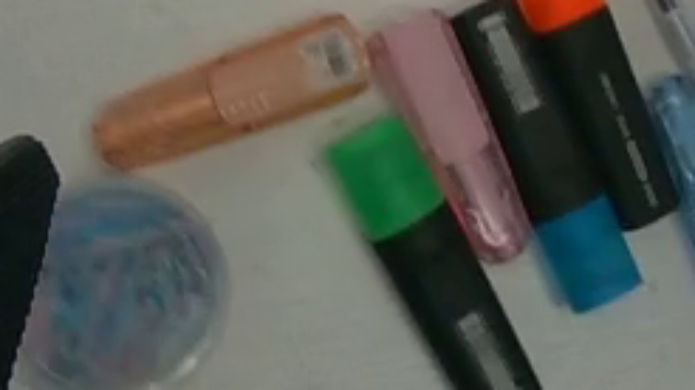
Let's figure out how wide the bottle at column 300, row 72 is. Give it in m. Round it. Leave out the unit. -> 0.02
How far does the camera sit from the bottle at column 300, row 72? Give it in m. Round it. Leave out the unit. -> 0.33
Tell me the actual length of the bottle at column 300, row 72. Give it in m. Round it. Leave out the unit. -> 0.08
